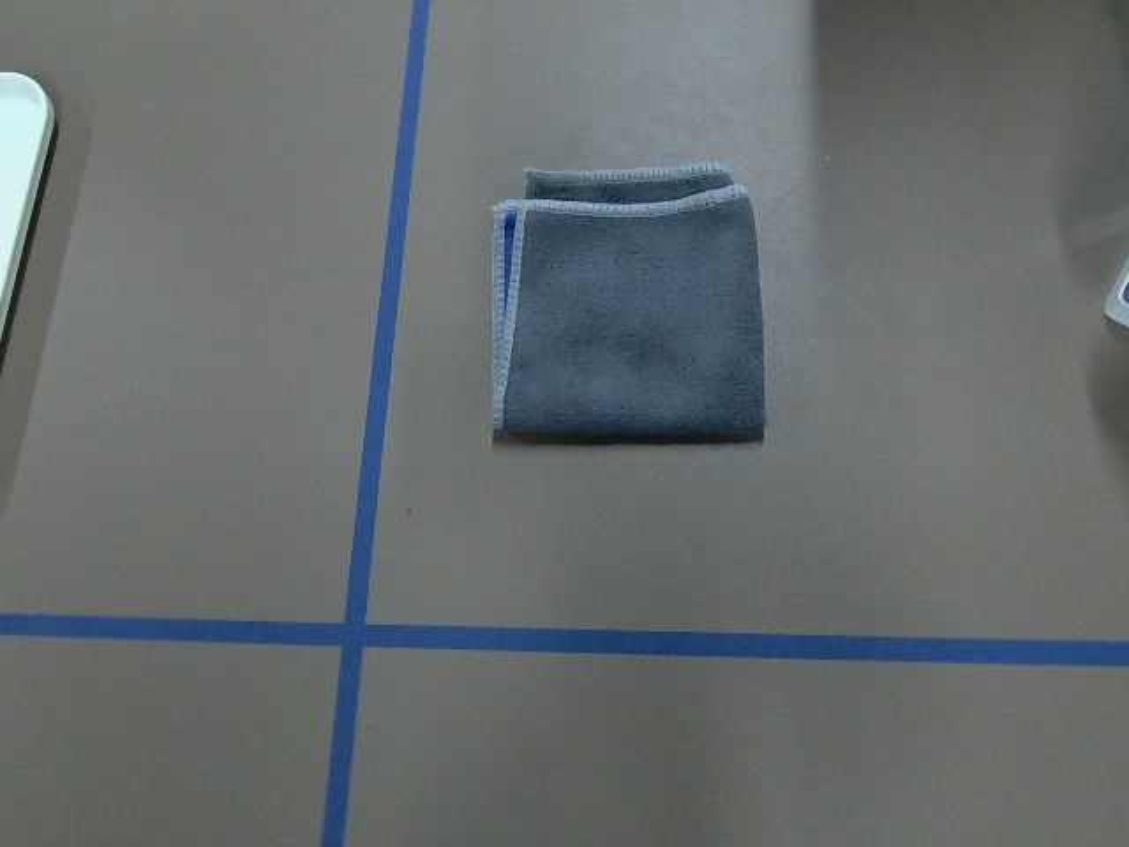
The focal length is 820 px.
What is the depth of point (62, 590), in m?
0.391
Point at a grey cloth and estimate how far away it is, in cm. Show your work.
Pixel: (625, 274)
Edges: (496, 301), (759, 301)
Size in pixels = 759 - 496 = 263 px
Real size ~ 12.6 cm
Depth = focal length * real size / size in pixels = 820 * 12.6 / 263 = 39.3 cm
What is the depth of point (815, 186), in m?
0.403
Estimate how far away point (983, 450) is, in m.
0.360
